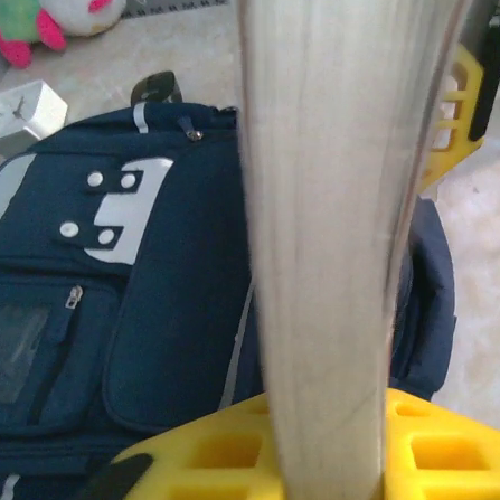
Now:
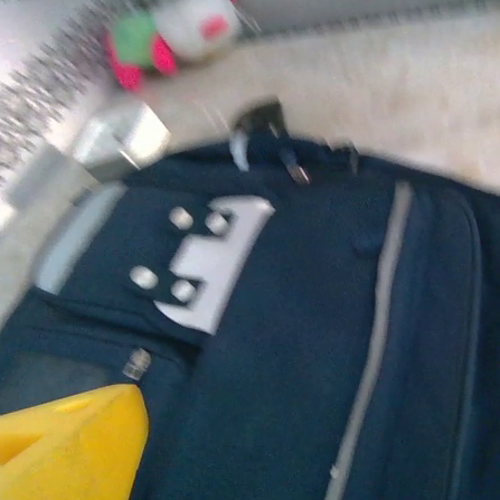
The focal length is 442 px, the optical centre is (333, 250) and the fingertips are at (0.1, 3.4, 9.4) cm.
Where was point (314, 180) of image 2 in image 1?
[207, 136]
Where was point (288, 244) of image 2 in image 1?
[188, 189]
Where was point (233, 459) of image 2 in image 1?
[162, 345]
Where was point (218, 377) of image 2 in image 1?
[143, 295]
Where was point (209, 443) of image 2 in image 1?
[142, 340]
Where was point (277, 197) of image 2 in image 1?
[177, 153]
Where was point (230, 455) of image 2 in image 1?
[160, 344]
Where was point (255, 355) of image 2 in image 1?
[170, 275]
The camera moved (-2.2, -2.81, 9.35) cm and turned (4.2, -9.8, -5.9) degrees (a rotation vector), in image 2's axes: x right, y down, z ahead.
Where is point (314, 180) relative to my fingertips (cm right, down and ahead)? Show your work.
In image 1: (207, 136)
Lens distortion: small, but there's too little parallax to triangulate reliably
Depth ~ 34.4 cm
Right of the camera = (x - centre x) * depth / focal length = (314 - 333) * 34.4 / 442 = -1.5 cm
Down from the camera = (y - centre y) * depth / focal length = (180 - 250) * 34.4 / 442 = -5.4 cm
From the fingertips = (right, down, depth) - fingertips = (-1.5, -5.4, 34.4) - (0.1, 3.4, 9.4) = (-1.6, -8.8, 25.0) cm
If I closed now, would that point be between the fingertips? no
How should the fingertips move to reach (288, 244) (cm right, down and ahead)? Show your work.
In image 1: (188, 189)
Lens distortion: small
With the camera's turn undone = (188, 189) rotated by (-4.2, 9.8, 5.9) degrees = (274, 213)
Parallax in y = 213 - 244 = -31 px
Pixels from centre = 213 - 250 = -37 px
Depth = (focal length * move down - pixels from centre * move ahead) / parallax = (442 * (-2.81) - (-37) * 9.35) / (-31) = (-1242.02 - (-345.95)) / (-31) = -896.07 / (-31) = 28.9 cm
Right of the camera = (x - centre x) * depth / focal length = (288 - 333) * 28.9 / 442 = -2.9 cm
Down from the camera = (y - centre y) * depth / focal length = (244 - 250) * 28.9 / 442 = -0.4 cm
From the fingertips = (right, down, depth) - fingertips = (-2.9, -0.4, 28.9) - (0.1, 3.4, 9.4) = (-3.0, -3.8, 19.5) cm
If I closed now, would that point be between the fingertips? no
